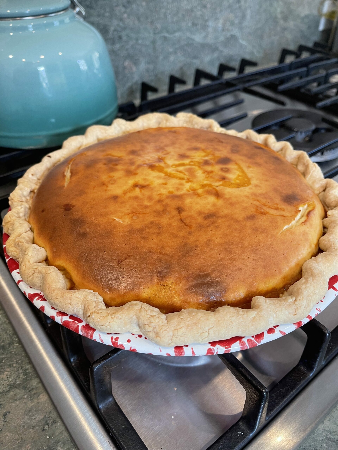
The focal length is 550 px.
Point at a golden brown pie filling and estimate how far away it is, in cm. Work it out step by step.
Location: (178, 220)
Edges: (31, 213), (320, 224)
Apparent size = √((320 - 31)² + (224 - 213)²) = 289 px
Actual size ≈ 22.0 cm
Depth = focal length · actual size / apparent size = 550 · 22.0 / 289 = 41.9 cm
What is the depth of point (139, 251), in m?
0.393
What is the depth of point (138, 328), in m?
0.371
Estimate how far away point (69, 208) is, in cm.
42.6
